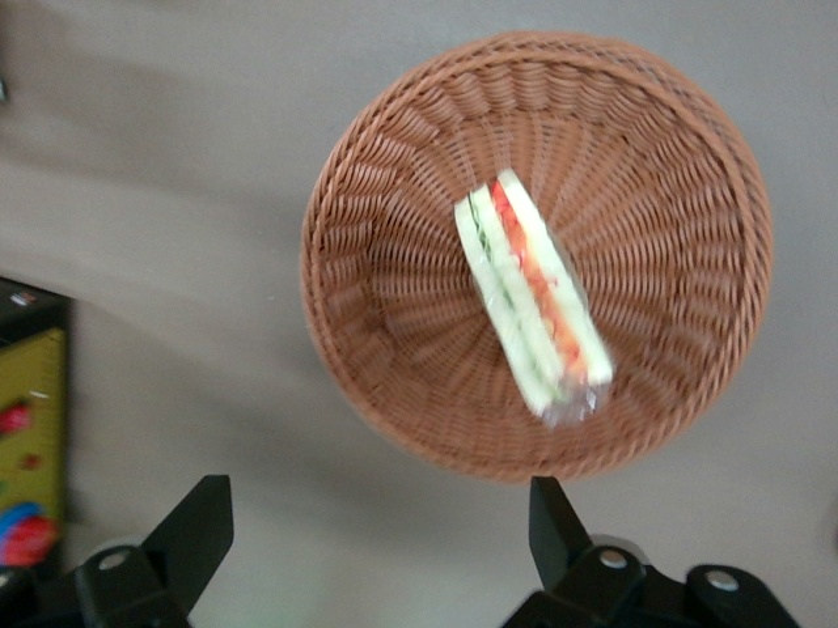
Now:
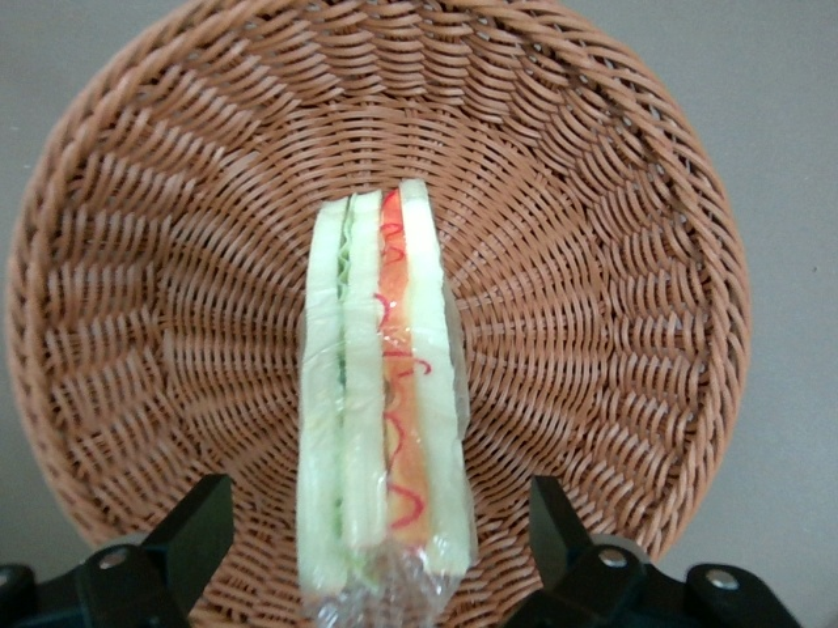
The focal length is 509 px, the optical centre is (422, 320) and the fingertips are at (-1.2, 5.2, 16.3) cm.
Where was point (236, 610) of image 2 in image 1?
[463, 452]
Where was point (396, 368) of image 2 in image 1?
[537, 289]
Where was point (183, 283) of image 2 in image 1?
[381, 250]
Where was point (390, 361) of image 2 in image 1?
[533, 286]
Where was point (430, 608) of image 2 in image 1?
[597, 404]
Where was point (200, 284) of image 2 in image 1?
[390, 248]
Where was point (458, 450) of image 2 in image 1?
[588, 320]
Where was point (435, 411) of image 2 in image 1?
[567, 304]
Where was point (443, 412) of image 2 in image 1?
[572, 303]
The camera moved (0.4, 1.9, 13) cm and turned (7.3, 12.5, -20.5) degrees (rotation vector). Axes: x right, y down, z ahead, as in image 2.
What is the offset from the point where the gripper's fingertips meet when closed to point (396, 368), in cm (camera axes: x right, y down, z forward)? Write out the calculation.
In image 1: (537, 289)
Lens distortion: small, but there's too little parallax to triangulate reliably
Estimated depth: about 15.5 cm
Right of the camera = (x - centre x) * depth / focal length = (396 - 422) * 15.5 / 509 = -0.8 cm
Down from the camera = (y - centre y) * depth / focal length = (368 - 320) * 15.5 / 509 = 1.5 cm
From the fingertips = (right, down, depth) - fingertips = (-0.8, 1.5, 15.5) - (-1.2, 5.2, 16.3) = (0.4, -3.7, -0.8) cm
Is that point where the fingertips would close? no
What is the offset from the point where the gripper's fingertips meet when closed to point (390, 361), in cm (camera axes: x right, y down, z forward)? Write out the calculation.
In image 1: (533, 286)
Lens distortion: small, but there's too little parallax to triangulate reliably
Estimated depth: about 15.6 cm
Right of the camera = (x - centre x) * depth / focal length = (390 - 422) * 15.6 / 509 = -1.0 cm
Down from the camera = (y - centre y) * depth / focal length = (361 - 320) * 15.6 / 509 = 1.3 cm
From the fingertips = (right, down, depth) - fingertips = (-1.0, 1.3, 15.6) - (-1.2, 5.2, 16.3) = (0.2, -3.9, -0.7) cm
Is that point where the fingertips would close? no
